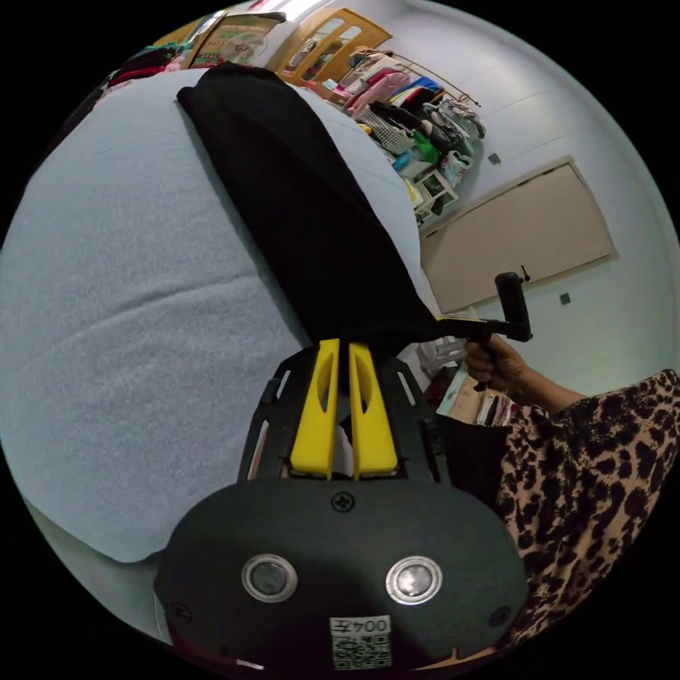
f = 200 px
1. How far from the camera would you say point (318, 307) is? Give it in mm.
194 millimeters
2. how far away is point (243, 397) from the camera in this shot
Give it in mm.
154 millimeters
3. What's the z-distance of point (433, 290) from the camera? Give it in mm.
2148 millimeters
4. For my depth test, please say which of point (250, 354) and point (182, 400) is the farther object.
point (250, 354)
5. Which is nearest the camera out of point (464, 197) and point (187, 329)?
point (187, 329)
